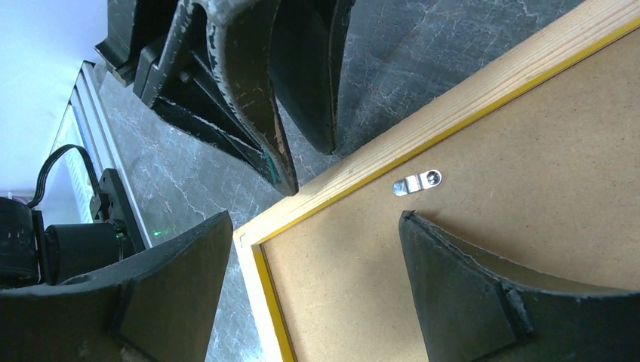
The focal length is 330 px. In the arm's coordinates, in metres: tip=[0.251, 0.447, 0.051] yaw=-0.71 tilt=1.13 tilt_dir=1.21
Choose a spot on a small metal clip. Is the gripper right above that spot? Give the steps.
Small metal clip: pixel (416, 182)
Where the gripper would land: (349, 219)
Gap right in the picture ≈ 0.038 m
Gap up in the picture ≈ 0.017 m
Picture right, in the arm's axes = (cos(yaw), sin(yaw)) = (cos(-0.71), sin(-0.71)) = (0.758, -0.652)
Picture up, in the arm's axes = (-sin(yaw), cos(yaw)) = (0.652, 0.758)
Move = gap right * picture right + gap up * picture up = 0.038 * (0.758, -0.652) + 0.017 * (0.652, 0.758) = (0.040, -0.012) m
Goal = tip + move = (0.251, 0.447) + (0.040, -0.012) = (0.291, 0.435) m
Length of the move = sqrt(0.040^2 + (-0.012)^2) = 0.042 m
Lined up (within 0.02 m)? 0.042 >= 0.02, so no
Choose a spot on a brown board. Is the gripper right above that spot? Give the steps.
Brown board: pixel (536, 195)
Where the gripper would land: (349, 219)
Gap right in the picture ≈ 0.085 m
Gap up in the picture ≈ 0.008 m
Picture right, in the arm's axes = (cos(yaw), sin(yaw)) = (cos(-0.71), sin(-0.71)) = (0.758, -0.652)
Picture up, in the arm's axes = (-sin(yaw), cos(yaw)) = (0.652, 0.758)
Move = gap right * picture right + gap up * picture up = 0.085 * (0.758, -0.652) + 0.008 * (0.652, 0.758) = (0.070, -0.049) m
Goal = tip + move = (0.251, 0.447) + (0.070, -0.049) = (0.321, 0.398) m
Length of the move = sqrt(0.070^2 + (-0.049)^2) = 0.085 m
Lined up (within 0.02 m)? 0.085 >= 0.02, so no
